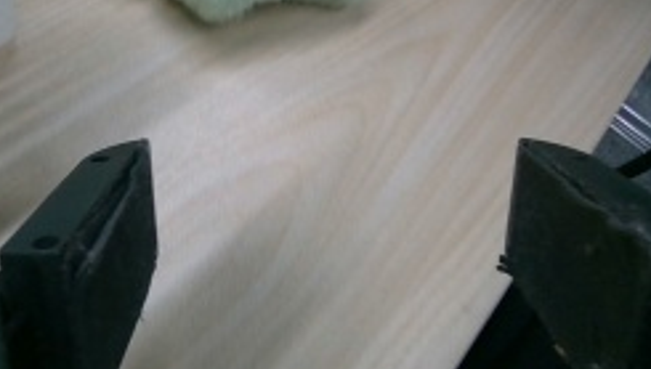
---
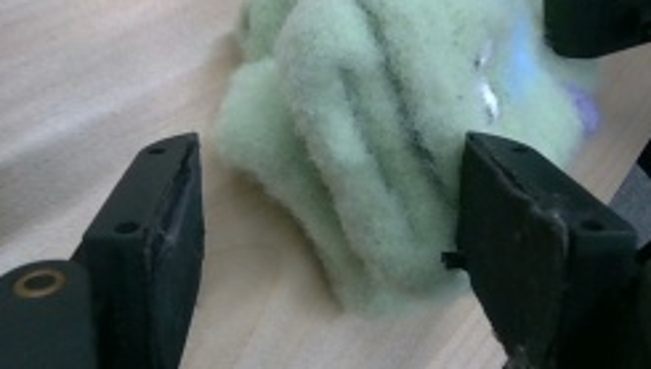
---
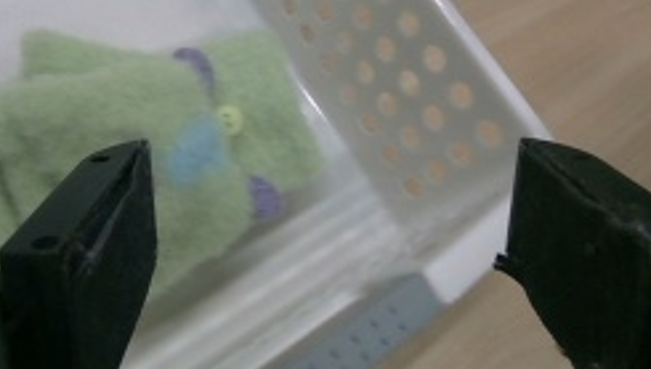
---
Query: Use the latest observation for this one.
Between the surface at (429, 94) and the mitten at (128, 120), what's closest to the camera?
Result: Pretty sure it's the mitten at (128, 120).
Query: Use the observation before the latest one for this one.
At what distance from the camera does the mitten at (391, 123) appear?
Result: I'd say 11.3 cm.
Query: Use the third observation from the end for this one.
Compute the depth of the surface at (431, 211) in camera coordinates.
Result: 16.3 cm or so.
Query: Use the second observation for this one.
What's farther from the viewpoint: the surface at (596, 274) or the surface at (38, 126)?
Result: It would be the surface at (38, 126).
